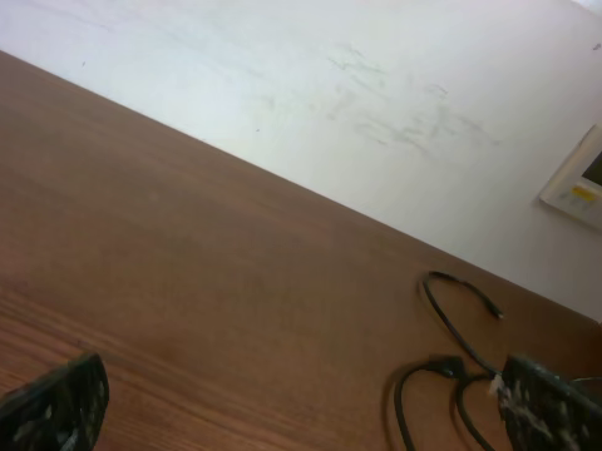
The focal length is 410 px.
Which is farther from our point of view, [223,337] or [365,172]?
[365,172]

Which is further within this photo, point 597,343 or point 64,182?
point 597,343

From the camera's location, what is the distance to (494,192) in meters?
0.603

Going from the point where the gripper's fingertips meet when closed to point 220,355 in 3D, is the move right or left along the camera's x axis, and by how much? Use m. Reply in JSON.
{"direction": "left", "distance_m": 0.061}

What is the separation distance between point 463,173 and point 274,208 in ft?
0.939

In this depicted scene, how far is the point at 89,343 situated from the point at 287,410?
5.63 inches

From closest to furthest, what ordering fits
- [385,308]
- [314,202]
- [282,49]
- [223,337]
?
[223,337] → [385,308] → [282,49] → [314,202]

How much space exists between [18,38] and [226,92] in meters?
0.308

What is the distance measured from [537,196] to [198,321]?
52.5cm

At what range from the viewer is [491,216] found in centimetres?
62.1

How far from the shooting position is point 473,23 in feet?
1.649

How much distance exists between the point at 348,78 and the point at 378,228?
0.223m

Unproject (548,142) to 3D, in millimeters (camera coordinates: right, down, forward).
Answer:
(346, -116, 560)

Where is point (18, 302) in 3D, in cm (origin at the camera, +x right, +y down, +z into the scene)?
(-19.1, 5.2, 27.4)

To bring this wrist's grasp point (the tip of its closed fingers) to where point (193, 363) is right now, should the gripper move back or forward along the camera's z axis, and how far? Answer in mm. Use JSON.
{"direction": "forward", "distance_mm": 196}

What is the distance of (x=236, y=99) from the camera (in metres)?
0.584

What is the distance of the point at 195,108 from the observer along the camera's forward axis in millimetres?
597

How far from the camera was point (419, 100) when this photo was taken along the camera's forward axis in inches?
21.86

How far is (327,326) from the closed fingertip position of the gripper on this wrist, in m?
0.297

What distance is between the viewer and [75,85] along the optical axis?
1.952 feet

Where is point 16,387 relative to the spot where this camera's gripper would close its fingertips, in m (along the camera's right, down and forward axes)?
(-0.162, 0.058, 0.135)

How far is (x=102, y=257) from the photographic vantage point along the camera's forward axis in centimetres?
33.9

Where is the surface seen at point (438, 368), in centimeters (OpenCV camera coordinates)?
(13.4, 14.0, 39.5)

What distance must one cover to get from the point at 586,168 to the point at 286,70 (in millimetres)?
442

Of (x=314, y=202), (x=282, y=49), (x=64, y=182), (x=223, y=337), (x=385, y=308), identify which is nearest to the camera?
(x=223, y=337)

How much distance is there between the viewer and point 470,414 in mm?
365

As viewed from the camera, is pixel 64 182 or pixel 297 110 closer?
pixel 64 182
